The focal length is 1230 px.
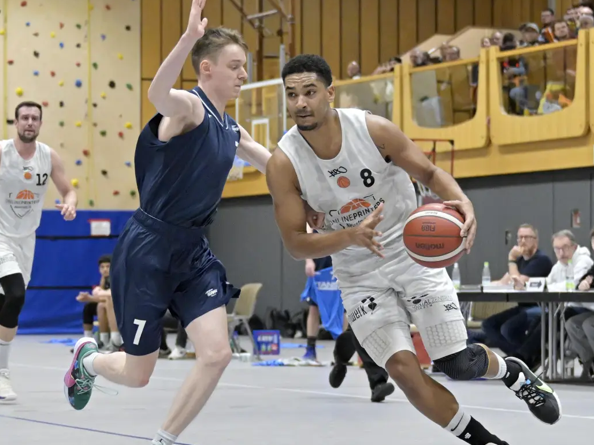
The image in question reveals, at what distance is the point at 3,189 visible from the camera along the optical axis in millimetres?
9149

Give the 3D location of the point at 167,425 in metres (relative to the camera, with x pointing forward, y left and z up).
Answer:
(5.06, 0.53, -0.84)

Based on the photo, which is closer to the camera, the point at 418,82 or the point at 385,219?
the point at 385,219

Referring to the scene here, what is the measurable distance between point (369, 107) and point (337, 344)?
31.3ft

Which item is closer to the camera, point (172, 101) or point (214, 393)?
point (172, 101)

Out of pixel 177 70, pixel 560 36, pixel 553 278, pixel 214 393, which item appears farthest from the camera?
pixel 560 36

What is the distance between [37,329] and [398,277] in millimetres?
18702

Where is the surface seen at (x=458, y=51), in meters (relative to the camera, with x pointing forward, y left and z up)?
(18.94, -2.50, 2.65)

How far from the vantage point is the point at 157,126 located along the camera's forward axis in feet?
17.2

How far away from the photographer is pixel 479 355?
5.19 metres

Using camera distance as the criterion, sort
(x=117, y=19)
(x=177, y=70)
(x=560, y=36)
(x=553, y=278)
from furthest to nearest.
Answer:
1. (x=117, y=19)
2. (x=560, y=36)
3. (x=553, y=278)
4. (x=177, y=70)

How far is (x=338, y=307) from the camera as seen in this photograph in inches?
554

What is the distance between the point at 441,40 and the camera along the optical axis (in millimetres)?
22871

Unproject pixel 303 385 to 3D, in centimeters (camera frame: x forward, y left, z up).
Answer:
(1093, -6, -146)

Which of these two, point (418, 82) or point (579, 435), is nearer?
point (579, 435)

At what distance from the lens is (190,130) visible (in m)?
5.18

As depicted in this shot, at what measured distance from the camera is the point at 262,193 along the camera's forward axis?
22592 millimetres

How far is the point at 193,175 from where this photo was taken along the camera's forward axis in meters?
5.22

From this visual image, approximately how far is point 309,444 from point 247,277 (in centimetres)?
1732

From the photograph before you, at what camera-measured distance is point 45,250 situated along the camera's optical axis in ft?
76.6

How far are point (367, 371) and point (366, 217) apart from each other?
423 centimetres

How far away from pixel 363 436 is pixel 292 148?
2.28 meters

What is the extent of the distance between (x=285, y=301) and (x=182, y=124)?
1752 cm
